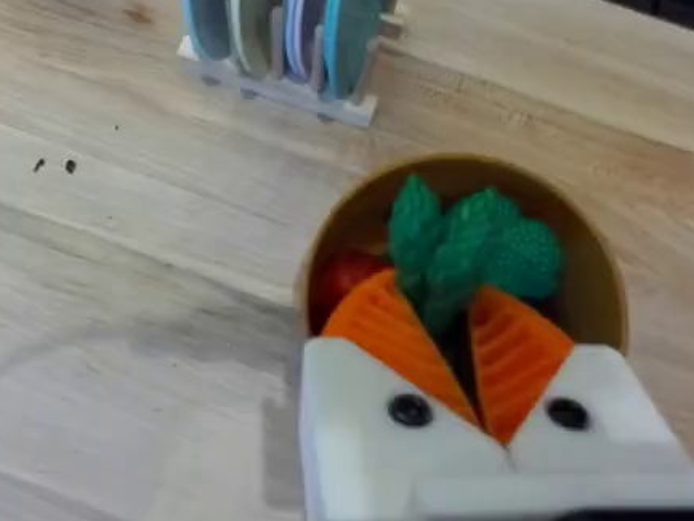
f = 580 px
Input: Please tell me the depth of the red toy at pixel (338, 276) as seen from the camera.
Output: 286 millimetres
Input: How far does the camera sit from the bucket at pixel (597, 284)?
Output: 274 millimetres
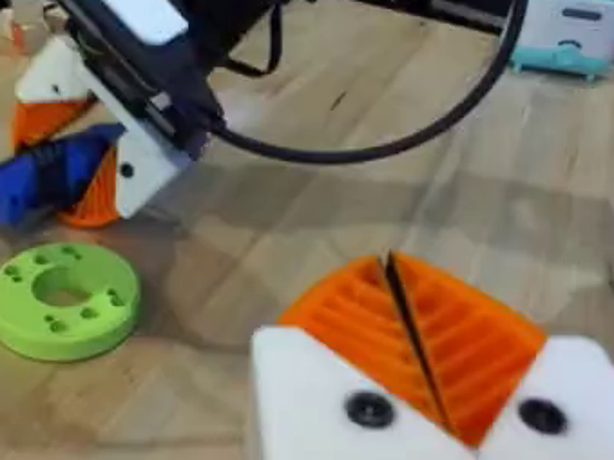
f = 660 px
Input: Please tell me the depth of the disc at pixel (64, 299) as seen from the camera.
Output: 383 millimetres
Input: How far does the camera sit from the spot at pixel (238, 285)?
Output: 429 millimetres
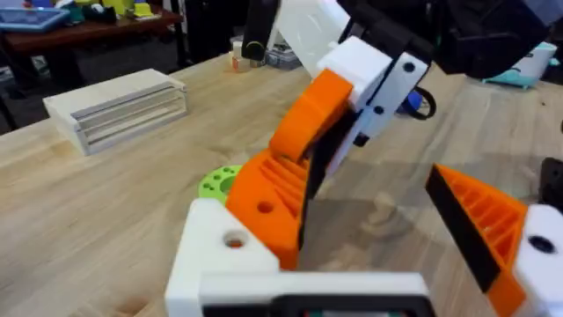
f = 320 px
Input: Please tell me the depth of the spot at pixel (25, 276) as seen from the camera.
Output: 311 millimetres
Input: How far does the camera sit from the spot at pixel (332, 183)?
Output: 437 millimetres
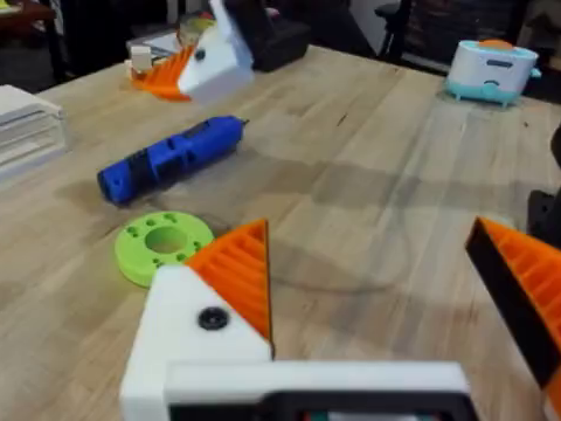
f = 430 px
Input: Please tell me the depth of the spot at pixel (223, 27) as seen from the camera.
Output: 321 millimetres
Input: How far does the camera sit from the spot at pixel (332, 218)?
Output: 470 millimetres
